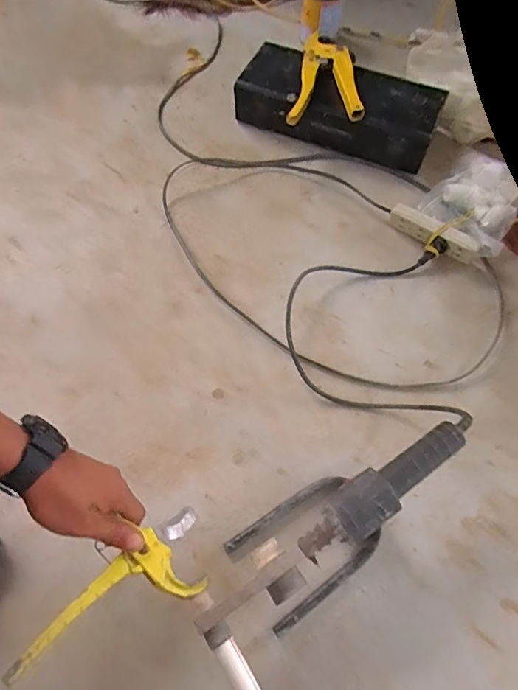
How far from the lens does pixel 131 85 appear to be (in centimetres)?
94.2

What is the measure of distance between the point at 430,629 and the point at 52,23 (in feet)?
4.42

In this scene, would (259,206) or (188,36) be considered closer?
(259,206)

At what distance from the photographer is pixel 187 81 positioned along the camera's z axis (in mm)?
944

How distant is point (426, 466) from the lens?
468mm

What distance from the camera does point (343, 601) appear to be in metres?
0.51

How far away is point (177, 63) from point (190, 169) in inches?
13.34

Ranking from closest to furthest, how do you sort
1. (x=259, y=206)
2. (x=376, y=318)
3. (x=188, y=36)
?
(x=376, y=318) < (x=259, y=206) < (x=188, y=36)

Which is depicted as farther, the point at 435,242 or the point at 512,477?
the point at 435,242

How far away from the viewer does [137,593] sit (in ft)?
1.65

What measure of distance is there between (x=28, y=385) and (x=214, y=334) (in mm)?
263

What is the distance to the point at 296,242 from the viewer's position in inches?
29.51

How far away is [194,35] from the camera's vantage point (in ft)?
3.31

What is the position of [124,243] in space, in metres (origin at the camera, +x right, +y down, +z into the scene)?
(-0.221, -0.166, 0.744)

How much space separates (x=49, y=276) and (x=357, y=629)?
636mm

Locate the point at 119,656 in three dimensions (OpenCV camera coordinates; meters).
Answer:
(-0.147, 0.328, 0.477)

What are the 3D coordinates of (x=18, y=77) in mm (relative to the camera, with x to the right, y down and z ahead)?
(-493, -551, 932)

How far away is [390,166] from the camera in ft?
2.70

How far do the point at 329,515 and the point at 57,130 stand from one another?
819 millimetres

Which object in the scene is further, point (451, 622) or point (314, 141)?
point (314, 141)

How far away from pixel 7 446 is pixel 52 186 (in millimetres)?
575

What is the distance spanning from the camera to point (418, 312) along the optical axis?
0.69 m

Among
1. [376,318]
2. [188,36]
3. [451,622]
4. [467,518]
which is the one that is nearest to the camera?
[451,622]
